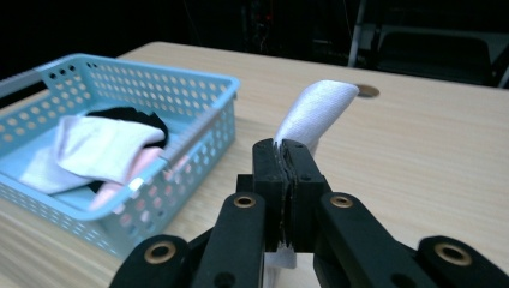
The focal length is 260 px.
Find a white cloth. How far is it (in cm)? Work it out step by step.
Location: (97, 145)
Endpoints: (33, 158), (160, 140)
Size in the image = √((160 − 33)² + (158 − 140)²) = 128 px
Real size ≈ 15.6 cm
Distance from the camera = focal length × real size ÷ size in the image = 260 × 15.6 ÷ 128 = 31.7 cm
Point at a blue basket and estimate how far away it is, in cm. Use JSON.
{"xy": [94, 83], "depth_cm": 41.7}
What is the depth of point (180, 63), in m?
0.568
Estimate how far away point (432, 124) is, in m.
0.359
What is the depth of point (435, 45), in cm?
111.9
